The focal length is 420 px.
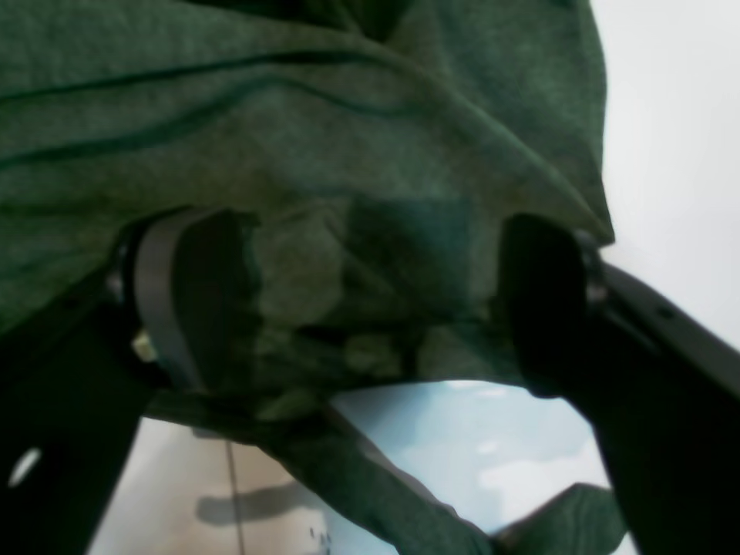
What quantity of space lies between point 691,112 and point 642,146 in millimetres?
20

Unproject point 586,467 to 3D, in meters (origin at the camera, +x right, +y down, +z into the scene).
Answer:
(0.084, 0.074, 0.164)

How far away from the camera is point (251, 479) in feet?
0.566

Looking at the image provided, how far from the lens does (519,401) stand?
0.525 ft

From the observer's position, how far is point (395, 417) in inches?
6.38

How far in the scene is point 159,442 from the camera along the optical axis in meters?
0.171

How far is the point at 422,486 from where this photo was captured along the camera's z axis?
0.167m

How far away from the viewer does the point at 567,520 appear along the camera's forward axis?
0.540 ft

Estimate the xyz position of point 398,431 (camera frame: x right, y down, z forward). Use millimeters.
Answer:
(11, 59, 164)

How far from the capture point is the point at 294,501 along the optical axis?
17.4 centimetres

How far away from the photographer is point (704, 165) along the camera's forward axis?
15.2 cm

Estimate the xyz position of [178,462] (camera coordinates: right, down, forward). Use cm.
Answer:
(-7.9, 7.6, 17.2)

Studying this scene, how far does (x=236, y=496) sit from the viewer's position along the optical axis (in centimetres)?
17.4
